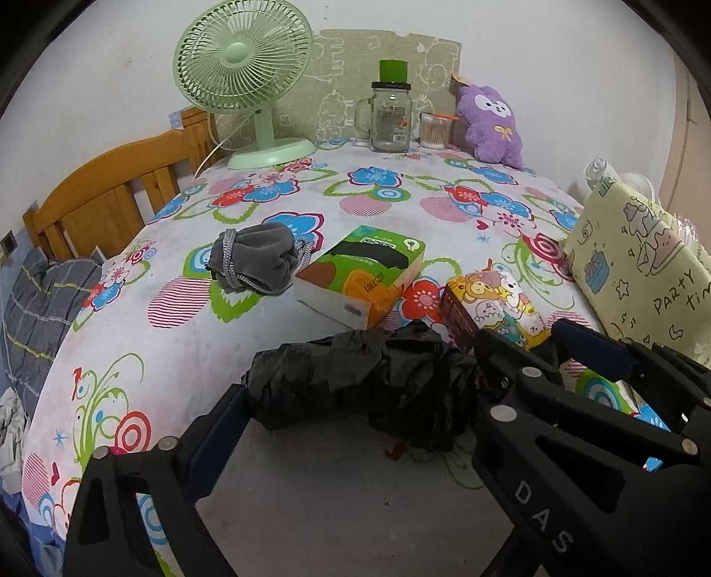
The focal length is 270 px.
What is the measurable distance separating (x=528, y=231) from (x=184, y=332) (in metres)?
0.325

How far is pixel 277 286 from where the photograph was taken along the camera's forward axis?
16.8 cm

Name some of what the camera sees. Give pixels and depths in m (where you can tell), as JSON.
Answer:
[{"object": "grey drawstring pouch", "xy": [257, 262], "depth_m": 0.156}, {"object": "green fan", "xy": [243, 76]}, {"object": "purple plush toy", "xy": [488, 124], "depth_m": 0.411}, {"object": "glass jar mug", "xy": [392, 116]}, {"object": "crumpled black plastic bag", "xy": [369, 381], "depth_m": 0.096}, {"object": "cotton swab cup", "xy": [436, 128], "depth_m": 0.458}]

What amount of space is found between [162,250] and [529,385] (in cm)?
31.0

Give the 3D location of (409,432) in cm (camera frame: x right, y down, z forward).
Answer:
(2.1, 4.9, 10.1)

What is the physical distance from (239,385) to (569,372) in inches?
7.14

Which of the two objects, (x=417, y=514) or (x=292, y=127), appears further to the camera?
(x=292, y=127)

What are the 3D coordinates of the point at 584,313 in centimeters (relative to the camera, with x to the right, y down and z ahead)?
(17.8, 0.2, 16.2)

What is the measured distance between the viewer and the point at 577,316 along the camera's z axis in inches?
6.30

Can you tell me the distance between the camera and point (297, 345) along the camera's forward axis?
0.356 feet

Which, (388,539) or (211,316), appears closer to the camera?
(388,539)

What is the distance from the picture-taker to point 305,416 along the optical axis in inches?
4.11

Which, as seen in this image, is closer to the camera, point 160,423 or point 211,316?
point 160,423

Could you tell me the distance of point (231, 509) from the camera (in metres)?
0.085

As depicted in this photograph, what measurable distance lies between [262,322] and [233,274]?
0.037 m

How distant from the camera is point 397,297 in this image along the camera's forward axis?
159 millimetres

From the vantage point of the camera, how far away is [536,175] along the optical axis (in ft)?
1.433

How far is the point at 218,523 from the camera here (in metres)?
0.079
